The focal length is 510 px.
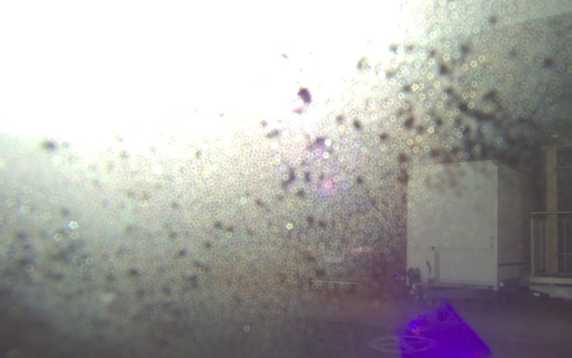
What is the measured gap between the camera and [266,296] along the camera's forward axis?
10609 millimetres

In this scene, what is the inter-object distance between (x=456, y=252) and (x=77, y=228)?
11.8 meters

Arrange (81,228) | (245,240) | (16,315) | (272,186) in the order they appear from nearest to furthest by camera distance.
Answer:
1. (16,315)
2. (245,240)
3. (81,228)
4. (272,186)

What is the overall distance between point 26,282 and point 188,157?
1143cm

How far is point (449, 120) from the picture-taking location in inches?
601

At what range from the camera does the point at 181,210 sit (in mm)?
13707

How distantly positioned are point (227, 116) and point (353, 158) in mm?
6785

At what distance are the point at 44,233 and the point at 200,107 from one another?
577 centimetres

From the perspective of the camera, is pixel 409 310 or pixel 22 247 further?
pixel 22 247

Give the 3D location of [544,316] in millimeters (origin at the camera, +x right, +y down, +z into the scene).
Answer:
(4068, 2059, 7377)

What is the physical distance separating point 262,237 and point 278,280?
1.30m

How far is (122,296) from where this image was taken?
11.2m

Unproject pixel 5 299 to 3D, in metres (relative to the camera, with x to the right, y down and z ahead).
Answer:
(-5.77, 2.44, 11.41)

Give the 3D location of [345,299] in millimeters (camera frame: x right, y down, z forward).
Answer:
(1176, 2291, 9897)

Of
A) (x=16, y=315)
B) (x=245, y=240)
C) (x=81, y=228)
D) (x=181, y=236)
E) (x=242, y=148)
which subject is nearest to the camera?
(x=16, y=315)

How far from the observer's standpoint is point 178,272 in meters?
13.5

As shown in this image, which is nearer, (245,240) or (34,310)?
(34,310)

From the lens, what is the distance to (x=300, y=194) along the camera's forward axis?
26695 millimetres

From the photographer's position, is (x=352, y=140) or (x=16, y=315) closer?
(x=16, y=315)

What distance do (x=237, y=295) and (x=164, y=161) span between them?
16.4 m

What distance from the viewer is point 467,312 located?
313 inches

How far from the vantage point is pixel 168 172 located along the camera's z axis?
29.0 meters

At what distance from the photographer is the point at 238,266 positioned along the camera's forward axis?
1233cm
